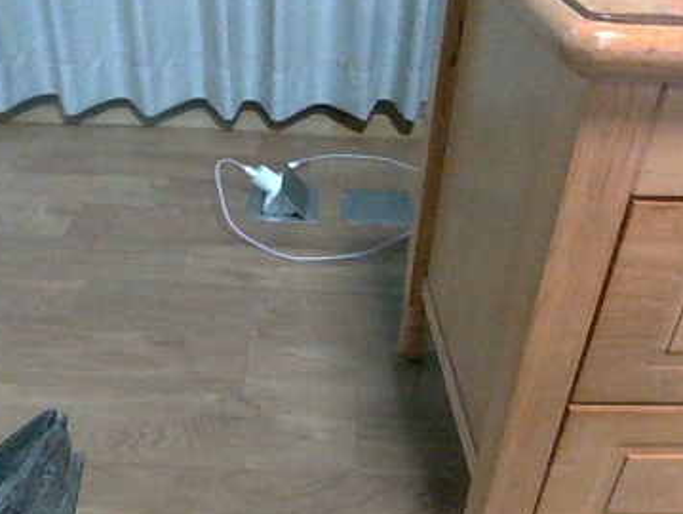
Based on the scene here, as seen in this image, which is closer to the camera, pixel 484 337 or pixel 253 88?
pixel 484 337

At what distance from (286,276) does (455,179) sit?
1.455 feet

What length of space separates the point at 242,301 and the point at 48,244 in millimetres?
330

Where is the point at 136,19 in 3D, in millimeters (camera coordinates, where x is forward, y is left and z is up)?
(1409, 382, 439)

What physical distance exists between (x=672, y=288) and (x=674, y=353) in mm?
52

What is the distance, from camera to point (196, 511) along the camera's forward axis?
738 millimetres

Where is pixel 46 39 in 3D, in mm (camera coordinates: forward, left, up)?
(1430, 560, 413)

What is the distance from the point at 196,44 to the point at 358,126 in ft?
1.182

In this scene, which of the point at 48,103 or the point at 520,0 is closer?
the point at 520,0

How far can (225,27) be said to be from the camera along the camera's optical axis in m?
1.418

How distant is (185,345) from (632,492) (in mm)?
581

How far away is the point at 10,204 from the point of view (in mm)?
1228

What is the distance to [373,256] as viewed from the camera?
3.817 feet

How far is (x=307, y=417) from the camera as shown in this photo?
0.865m

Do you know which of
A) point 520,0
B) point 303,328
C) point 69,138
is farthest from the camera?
point 69,138

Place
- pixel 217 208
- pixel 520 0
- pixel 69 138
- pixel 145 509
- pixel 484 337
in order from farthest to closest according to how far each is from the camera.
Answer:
pixel 69 138 > pixel 217 208 > pixel 145 509 > pixel 484 337 > pixel 520 0

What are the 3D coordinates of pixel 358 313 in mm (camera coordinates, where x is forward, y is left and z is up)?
(1038, -22, -77)

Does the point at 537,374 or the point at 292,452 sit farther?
the point at 292,452

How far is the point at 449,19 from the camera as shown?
68.9 cm

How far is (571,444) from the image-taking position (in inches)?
20.44

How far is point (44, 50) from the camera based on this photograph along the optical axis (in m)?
1.442

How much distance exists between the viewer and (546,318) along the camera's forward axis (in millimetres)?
455

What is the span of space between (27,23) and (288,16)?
492mm
